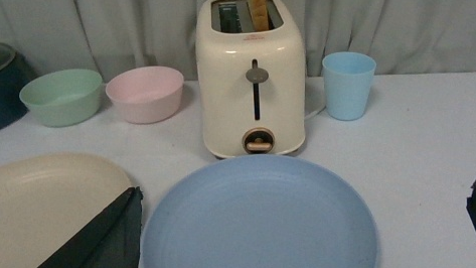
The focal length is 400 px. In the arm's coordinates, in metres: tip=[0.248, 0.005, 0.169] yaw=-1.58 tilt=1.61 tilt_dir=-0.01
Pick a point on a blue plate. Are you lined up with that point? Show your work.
Blue plate: pixel (259, 243)
Going straight down, the gripper lands: below the picture
Error right in the picture ≈ -0.014 m
Error up in the picture ≈ 0.211 m
Picture right, in the arm's axes = (cos(yaw), sin(yaw)) = (cos(-1.58), sin(-1.58)) = (-0.009, -1.000)
Picture up, in the arm's axes = (-sin(yaw), cos(yaw)) = (1.000, -0.009)
Move = error right × picture right + error up × picture up = -0.014 × (-0.009, -1.000) + 0.211 × (1.000, -0.009) = (0.211, 0.012) m
Goal = tip + move = (0.248, 0.005) + (0.211, 0.012) = (0.459, 0.017) m
Length of the move = √(0.211² + 0.012²) = 0.211 m
Lined up (within 0.02 m)? 0.211 ≥ 0.02, so no
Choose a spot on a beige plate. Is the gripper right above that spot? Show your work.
Beige plate: pixel (14, 226)
Going straight down, the gripper lands: below the picture
Error right in the picture ≈ -0.277 m
Error up in the picture ≈ 0.236 m
Picture right, in the arm's axes = (cos(yaw), sin(yaw)) = (cos(-1.58), sin(-1.58)) = (-0.009, -1.000)
Picture up, in the arm's axes = (-sin(yaw), cos(yaw)) = (1.000, -0.009)
Move = error right × picture right + error up × picture up = -0.277 × (-0.009, -1.000) + 0.236 × (1.000, -0.009) = (0.238, 0.275) m
Goal = tip + move = (0.248, 0.005) + (0.238, 0.275) = (0.486, 0.280) m
Length of the move = √(0.238² + 0.275²) = 0.364 m
Lined up (within 0.02 m)? 0.364 ≥ 0.02, so no
